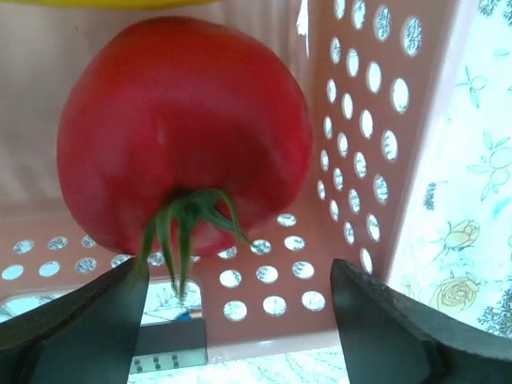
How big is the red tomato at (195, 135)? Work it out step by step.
Real span ≈ 8.7 cm
Edges: (58, 140), (312, 132)
Span in the image = √((312 − 58)² + (140 − 132)²) = 254 px
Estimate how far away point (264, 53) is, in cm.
13.6
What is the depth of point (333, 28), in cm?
15.3
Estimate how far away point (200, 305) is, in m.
0.153
